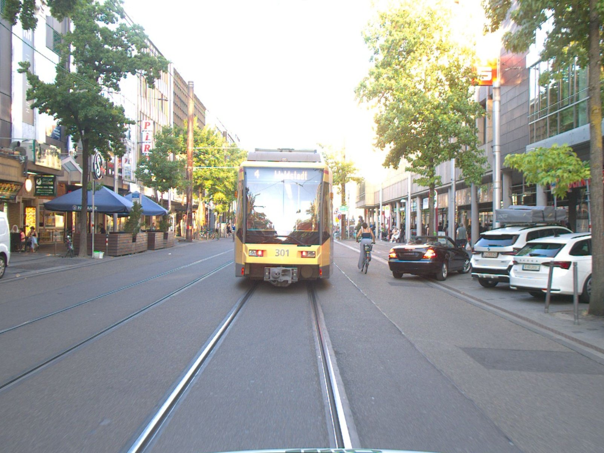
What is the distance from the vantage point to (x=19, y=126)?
29.4 meters

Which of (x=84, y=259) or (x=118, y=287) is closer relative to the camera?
(x=118, y=287)

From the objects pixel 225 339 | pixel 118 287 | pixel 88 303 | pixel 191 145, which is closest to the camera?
pixel 225 339

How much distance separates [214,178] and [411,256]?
40253 mm

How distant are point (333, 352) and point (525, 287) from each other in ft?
25.7

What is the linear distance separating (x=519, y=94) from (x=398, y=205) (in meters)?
33.5

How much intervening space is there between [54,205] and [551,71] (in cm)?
2479

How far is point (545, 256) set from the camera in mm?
13225

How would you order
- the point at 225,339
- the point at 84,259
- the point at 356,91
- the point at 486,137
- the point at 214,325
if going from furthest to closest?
the point at 486,137 → the point at 356,91 → the point at 84,259 → the point at 214,325 → the point at 225,339

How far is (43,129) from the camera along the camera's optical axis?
32.2 meters

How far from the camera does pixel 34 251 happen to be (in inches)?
1119

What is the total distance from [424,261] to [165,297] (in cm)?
880

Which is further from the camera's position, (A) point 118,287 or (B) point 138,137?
(B) point 138,137

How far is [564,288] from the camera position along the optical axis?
12.9m

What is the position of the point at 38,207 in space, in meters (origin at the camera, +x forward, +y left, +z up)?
(31.62, 13.70, 0.93)

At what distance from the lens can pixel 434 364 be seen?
703 cm

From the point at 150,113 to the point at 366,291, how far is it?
148ft

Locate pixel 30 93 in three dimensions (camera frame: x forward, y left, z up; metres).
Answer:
(30.97, 13.83, 6.47)

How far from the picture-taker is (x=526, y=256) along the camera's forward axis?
1368cm

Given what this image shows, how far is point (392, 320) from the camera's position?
10237 millimetres

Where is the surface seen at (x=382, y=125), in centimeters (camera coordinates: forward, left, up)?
(2476, -329, 392)

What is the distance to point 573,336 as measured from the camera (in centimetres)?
957
